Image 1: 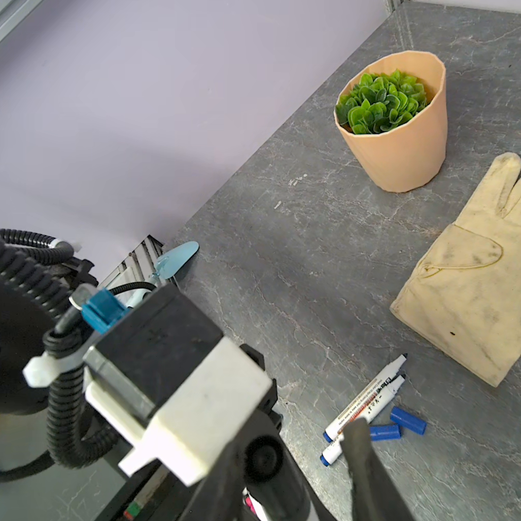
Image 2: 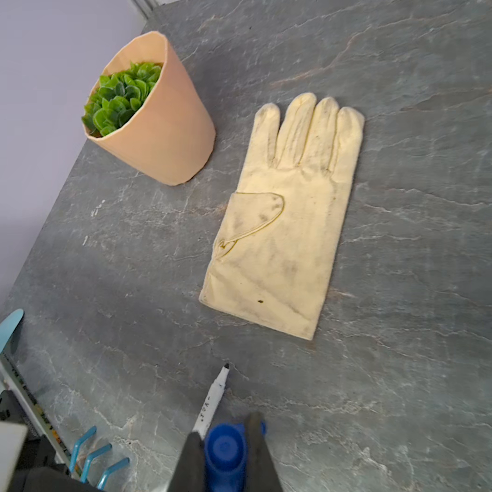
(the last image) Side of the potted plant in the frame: left.
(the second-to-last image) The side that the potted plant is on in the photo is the right.
